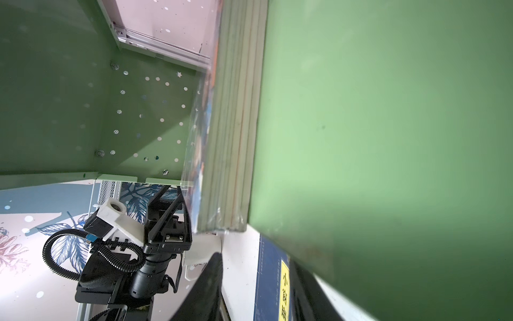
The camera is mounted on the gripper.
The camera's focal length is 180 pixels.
tool tip to the yellow label: 0.19 m
